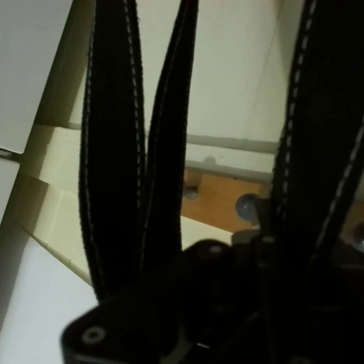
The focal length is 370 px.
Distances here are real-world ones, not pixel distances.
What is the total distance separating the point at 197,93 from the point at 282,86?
10.9 centimetres

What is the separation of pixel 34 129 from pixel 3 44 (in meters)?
0.16

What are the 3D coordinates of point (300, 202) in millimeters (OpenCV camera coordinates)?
(38, 6, 117)

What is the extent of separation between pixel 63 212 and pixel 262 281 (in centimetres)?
50.2

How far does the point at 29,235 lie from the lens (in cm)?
61.8

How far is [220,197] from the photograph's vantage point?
291mm

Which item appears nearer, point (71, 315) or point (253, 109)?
point (253, 109)

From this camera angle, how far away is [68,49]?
684 mm

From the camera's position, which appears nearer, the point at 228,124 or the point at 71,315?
the point at 228,124

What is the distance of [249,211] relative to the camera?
231 millimetres

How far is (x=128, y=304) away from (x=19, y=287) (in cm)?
56.5

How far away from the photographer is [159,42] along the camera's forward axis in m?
0.47

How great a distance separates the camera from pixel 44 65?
0.58 m

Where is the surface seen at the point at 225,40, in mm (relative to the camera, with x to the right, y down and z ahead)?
(45, -146, 382)

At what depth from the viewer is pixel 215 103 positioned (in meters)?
0.37

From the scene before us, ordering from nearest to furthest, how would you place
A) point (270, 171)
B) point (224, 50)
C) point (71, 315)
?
point (270, 171), point (224, 50), point (71, 315)

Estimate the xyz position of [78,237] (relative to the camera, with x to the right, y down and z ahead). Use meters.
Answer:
(-0.137, 0.075, 0.510)

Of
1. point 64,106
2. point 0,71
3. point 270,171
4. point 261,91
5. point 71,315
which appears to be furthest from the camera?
point 64,106

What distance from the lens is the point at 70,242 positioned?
1.719 feet

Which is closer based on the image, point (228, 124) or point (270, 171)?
point (270, 171)

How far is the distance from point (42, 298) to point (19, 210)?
0.687ft

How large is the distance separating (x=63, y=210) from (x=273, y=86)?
0.37m

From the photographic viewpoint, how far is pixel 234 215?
10.95 inches
